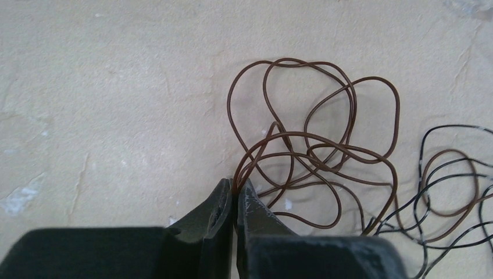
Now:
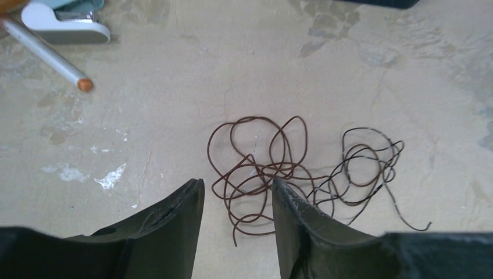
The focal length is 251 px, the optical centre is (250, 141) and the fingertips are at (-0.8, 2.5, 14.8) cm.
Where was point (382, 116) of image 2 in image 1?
[471, 101]
